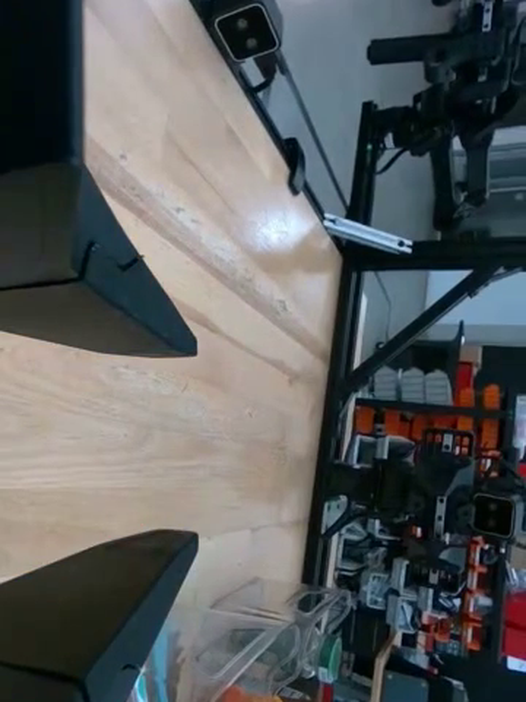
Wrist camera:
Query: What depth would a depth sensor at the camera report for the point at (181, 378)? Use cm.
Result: 39.2
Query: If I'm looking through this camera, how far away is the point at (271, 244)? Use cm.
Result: 53.9
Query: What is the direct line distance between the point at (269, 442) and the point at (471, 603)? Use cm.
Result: 203.5
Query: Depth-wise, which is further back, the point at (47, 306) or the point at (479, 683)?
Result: point at (479, 683)
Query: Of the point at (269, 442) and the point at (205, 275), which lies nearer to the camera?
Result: point at (205, 275)
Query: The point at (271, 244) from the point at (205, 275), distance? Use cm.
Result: 14.3
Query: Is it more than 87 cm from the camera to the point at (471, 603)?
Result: yes
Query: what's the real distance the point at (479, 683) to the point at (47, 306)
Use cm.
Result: 473.3
